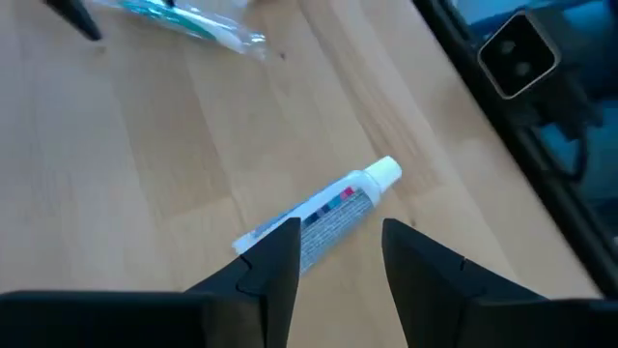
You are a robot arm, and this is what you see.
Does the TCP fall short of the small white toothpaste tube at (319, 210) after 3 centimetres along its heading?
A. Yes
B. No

A

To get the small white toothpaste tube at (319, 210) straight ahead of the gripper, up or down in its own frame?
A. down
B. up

A

